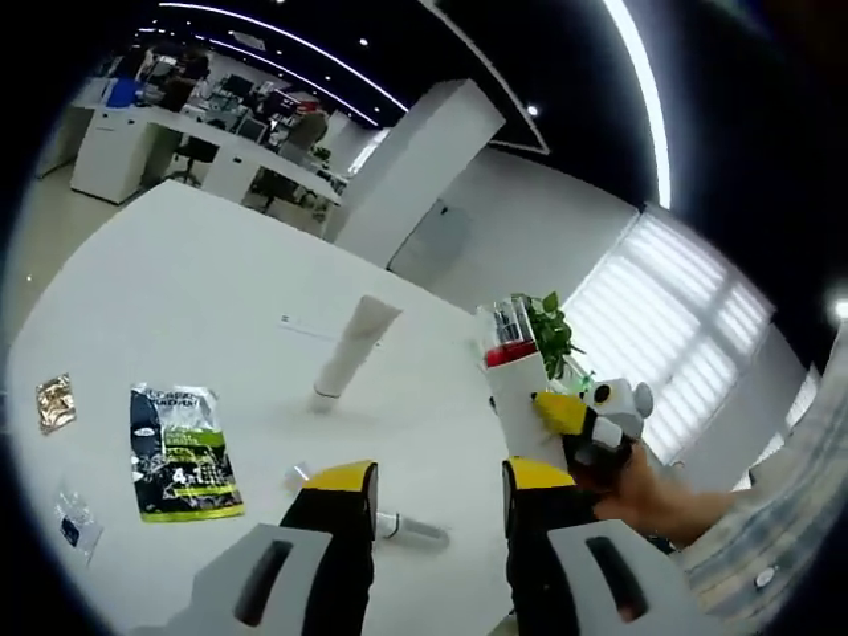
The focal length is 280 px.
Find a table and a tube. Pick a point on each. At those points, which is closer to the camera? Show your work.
Table: at (199, 318), depth ≈ 30.5 cm
Tube: at (347, 347), depth ≈ 33.6 cm
Comparison: 30.5 < 33.6
Answer: table
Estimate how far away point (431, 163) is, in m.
2.338
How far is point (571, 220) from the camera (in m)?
2.394
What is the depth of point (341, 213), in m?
2.463
